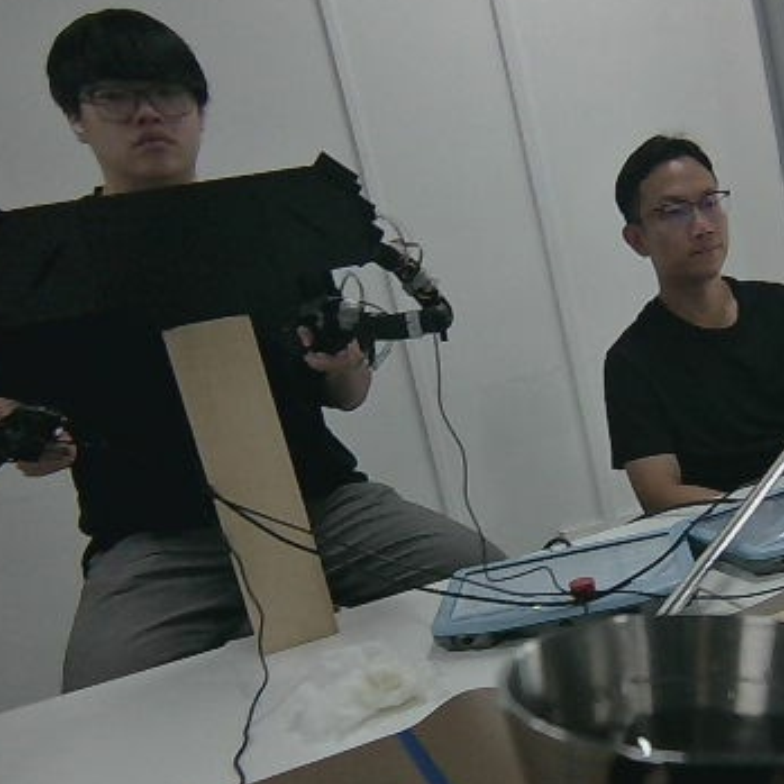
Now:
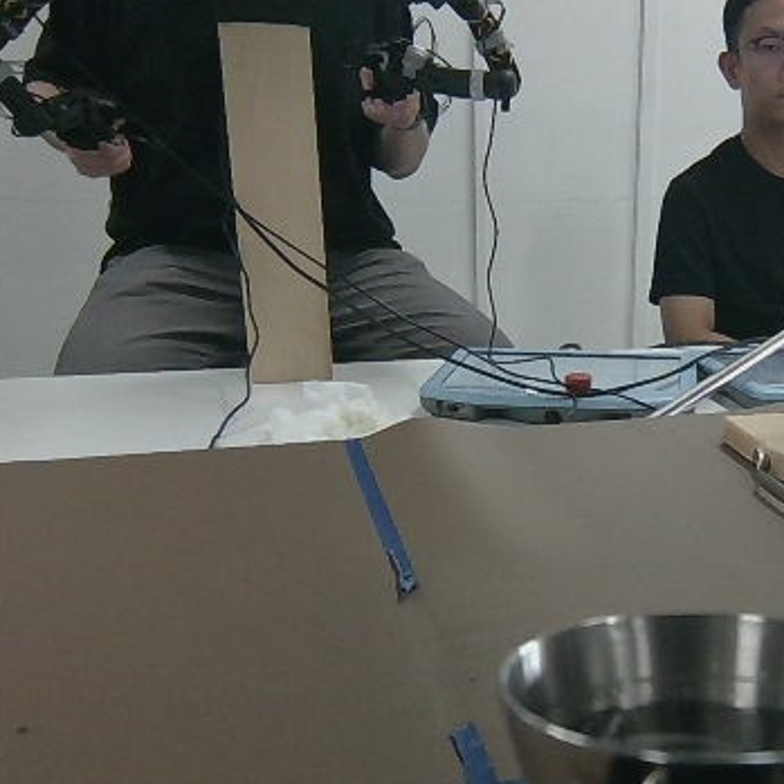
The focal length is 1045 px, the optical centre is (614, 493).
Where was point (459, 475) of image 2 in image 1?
hidden
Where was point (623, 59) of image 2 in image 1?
[529, 243]
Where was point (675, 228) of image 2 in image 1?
[621, 396]
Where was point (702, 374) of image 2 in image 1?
[695, 546]
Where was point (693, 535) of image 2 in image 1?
hidden
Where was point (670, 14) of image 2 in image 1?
[563, 193]
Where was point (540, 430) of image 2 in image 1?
hidden
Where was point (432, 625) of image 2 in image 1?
out of view
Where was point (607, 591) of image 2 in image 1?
out of view
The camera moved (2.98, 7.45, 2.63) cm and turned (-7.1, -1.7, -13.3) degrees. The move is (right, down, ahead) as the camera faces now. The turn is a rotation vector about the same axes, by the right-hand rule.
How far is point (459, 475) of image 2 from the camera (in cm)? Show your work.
In image 1: hidden, so can't triangulate
Depth by eye ≈ 63.0 cm
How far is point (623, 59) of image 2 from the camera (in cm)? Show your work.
In image 1: (529, 243)
Lens distortion: small
Without the rotation = (529, 243) rotated by (7.1, 1.7, 13.3) degrees = (635, 93)
Disparity in y = 93 - 59 = 34 px
Pixels from centre = 93 - 493 = -400 px
Depth = (focal length × move down - pixels from centre × move ahead) / disparity = (1045 × 7.45 - (-400) × 2.63) / 34 = (7785.25 - (-1052)) / 34 = 8837.25 / 34 = 259.9 cm
